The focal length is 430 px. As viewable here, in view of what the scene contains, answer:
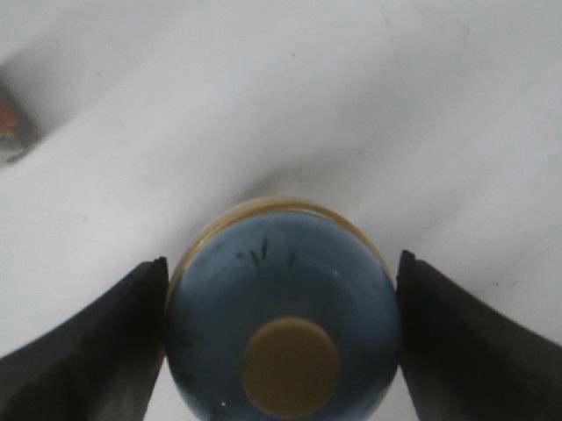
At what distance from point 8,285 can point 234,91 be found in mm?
121

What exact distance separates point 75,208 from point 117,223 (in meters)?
0.018

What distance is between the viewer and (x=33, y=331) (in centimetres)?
17.4

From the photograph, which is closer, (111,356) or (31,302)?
(111,356)

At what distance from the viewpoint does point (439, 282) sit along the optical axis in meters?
0.097

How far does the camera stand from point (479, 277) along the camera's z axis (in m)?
0.183

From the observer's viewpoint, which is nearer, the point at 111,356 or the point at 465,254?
the point at 111,356

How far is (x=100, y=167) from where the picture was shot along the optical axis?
0.584 feet

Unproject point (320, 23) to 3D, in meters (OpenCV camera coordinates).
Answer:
(0.016, -0.072, 0.185)

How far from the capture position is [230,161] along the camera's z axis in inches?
7.09

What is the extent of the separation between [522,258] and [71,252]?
188 millimetres

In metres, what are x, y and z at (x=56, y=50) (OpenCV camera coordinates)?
(-0.093, -0.058, 0.179)

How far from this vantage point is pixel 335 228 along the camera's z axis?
9.7 cm

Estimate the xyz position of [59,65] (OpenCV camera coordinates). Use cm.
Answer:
(-9.2, -5.2, 17.9)

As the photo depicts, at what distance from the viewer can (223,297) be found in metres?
0.088

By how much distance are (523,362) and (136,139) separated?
156mm

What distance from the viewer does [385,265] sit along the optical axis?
0.588 ft

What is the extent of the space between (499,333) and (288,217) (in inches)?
1.79

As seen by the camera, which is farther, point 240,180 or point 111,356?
point 240,180

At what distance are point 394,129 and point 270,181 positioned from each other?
5.8cm

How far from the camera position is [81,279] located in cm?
17.6
